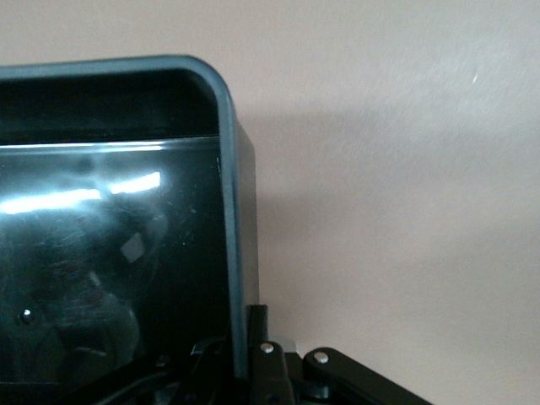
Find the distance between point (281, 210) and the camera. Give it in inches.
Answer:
Depth: 8.4 in.
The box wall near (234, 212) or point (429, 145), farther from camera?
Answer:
Point (429, 145).
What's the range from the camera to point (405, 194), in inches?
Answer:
7.9 in or so.
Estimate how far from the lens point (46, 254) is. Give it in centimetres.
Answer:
The depth is 20.0 cm.
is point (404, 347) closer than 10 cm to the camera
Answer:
no
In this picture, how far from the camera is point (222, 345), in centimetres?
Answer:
I'd estimate 11.8 cm.
